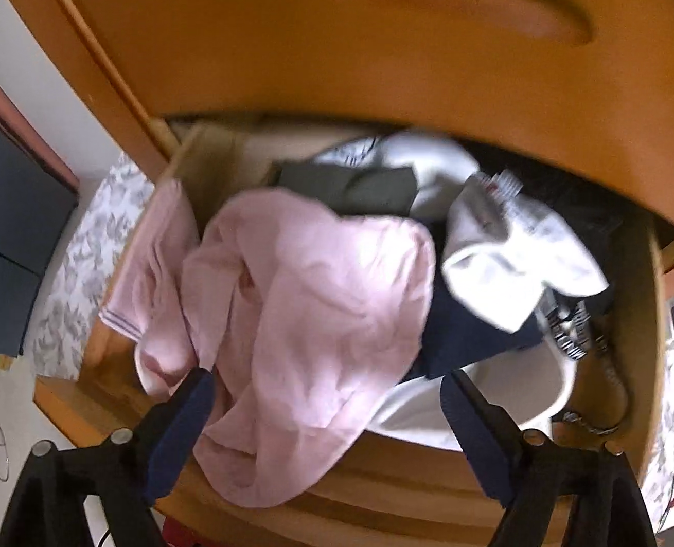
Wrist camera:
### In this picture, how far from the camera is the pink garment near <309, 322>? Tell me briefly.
It's 12.3 cm away.

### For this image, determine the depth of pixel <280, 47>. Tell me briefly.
11.1 cm or so.

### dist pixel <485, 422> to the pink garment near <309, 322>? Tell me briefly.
Roughly 7.5 cm in a straight line.

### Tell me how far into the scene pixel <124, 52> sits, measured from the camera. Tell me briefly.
11.4 cm from the camera.

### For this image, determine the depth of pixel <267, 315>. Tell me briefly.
It's roughly 12.5 cm from the lens.

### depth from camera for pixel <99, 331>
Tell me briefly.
15.6 cm.

